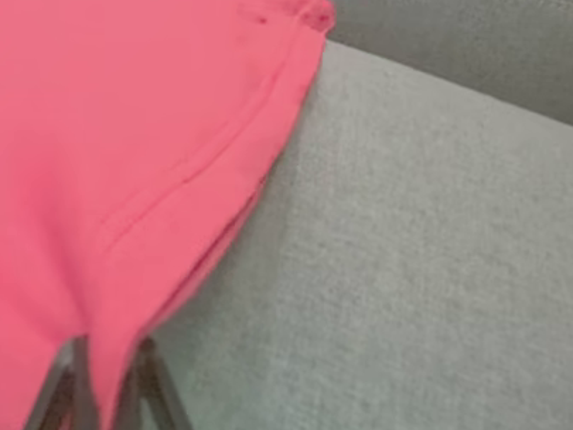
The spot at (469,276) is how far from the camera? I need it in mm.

242

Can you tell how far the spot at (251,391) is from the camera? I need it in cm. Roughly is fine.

18

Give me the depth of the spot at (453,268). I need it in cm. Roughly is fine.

24

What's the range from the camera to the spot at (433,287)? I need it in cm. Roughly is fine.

23

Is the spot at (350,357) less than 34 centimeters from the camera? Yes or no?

Yes.

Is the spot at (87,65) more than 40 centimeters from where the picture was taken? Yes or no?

No.

